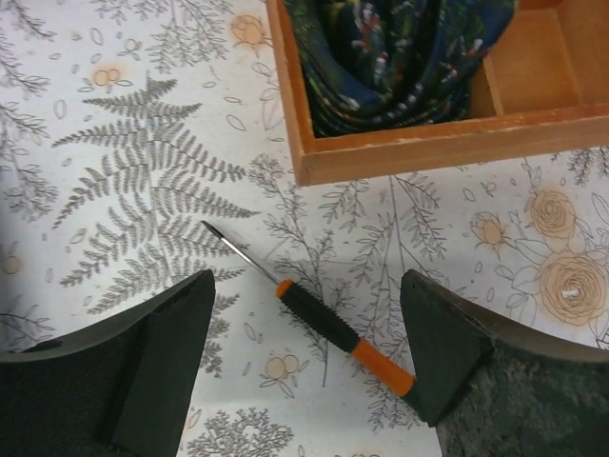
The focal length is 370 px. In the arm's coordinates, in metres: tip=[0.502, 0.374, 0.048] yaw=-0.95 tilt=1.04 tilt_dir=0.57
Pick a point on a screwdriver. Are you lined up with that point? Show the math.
Screwdriver: at (299, 300)
Going straight down, the gripper lands at: (301, 282)
Error right in the image ≈ 0.000 m
Error up in the image ≈ -0.009 m
Image right, in the arm's axes = (cos(yaw), sin(yaw)) = (cos(-0.95), sin(-0.95)) = (0.582, -0.813)
Image up, in the arm's axes = (-sin(yaw), cos(yaw)) = (0.813, 0.582)
Move = error right × image right + error up × image up = 0.000 × (0.582, -0.813) + (-0.009) × (0.813, 0.582) = (-0.007, -0.005) m
New position = tip + move = (0.502, 0.374) + (-0.007, -0.005) = (0.495, 0.369) m
Distance to move = √((-0.007)² + (-0.005)²) = 0.009 m
Lined up (within 0.02 m)? 0.009 < 0.02, so yes
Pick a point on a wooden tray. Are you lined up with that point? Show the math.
Wooden tray: at (540, 99)
Going straight down, the gripper lands at: (301, 282)
Error right in the image ≈ 0.137 m
Error up in the image ≈ 0.102 m
Image right, in the arm's axes = (cos(yaw), sin(yaw)) = (cos(-0.95), sin(-0.95)) = (0.582, -0.813)
Image up, in the arm's axes = (-sin(yaw), cos(yaw)) = (0.813, 0.582)
Move = error right × image right + error up × image up = 0.137 × (0.582, -0.813) + 0.102 × (0.813, 0.582) = (0.163, -0.052) m
New position = tip + move = (0.502, 0.374) + (0.163, -0.052) = (0.665, 0.322) m
Distance to move = √(0.163² + (-0.052)²) = 0.171 m
Lined up (within 0.02 m)? 0.171 ≥ 0.02, so no
